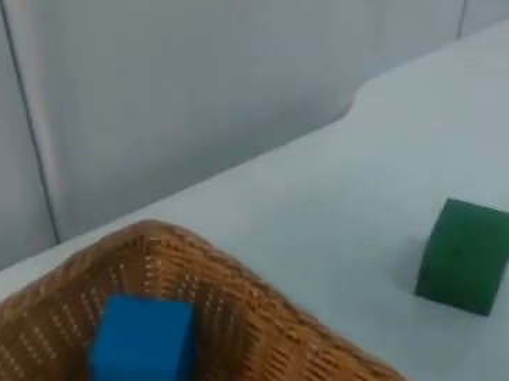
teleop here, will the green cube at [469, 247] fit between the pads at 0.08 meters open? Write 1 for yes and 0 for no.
1
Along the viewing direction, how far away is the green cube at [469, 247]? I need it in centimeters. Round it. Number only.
53
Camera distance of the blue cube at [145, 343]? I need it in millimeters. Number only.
472
